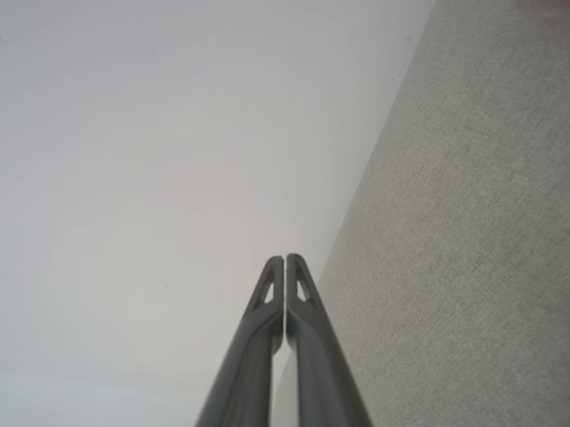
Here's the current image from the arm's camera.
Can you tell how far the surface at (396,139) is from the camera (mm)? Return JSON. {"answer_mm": 333}
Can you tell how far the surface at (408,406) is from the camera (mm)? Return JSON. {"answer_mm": 223}
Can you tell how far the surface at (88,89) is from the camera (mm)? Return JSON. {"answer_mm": 446}
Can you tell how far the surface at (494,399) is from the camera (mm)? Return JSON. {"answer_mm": 160}
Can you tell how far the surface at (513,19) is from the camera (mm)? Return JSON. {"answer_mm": 196}
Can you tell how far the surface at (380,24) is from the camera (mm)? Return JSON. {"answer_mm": 489}
